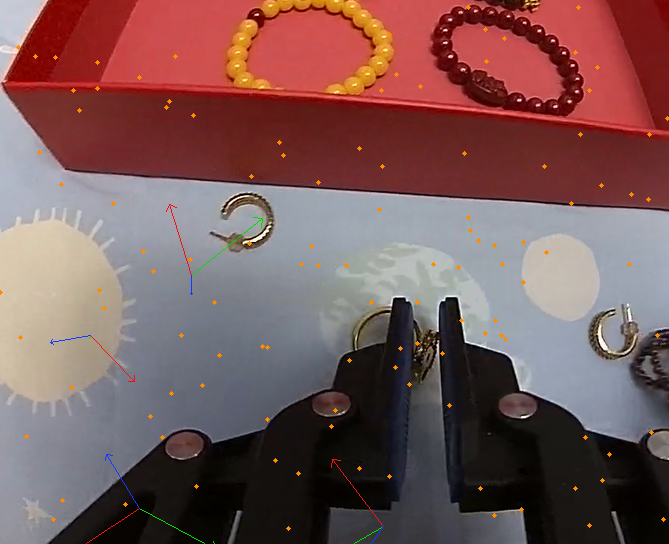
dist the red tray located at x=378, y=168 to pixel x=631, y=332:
103 millimetres
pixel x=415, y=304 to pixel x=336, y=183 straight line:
45 millimetres
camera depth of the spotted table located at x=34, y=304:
138 millimetres
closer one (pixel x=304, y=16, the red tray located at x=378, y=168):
The red tray located at x=378, y=168
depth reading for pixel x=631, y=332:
142 millimetres
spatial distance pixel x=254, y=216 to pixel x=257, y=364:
46 millimetres
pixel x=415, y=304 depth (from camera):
145 millimetres
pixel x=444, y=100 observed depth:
167 millimetres
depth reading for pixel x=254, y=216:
151 millimetres
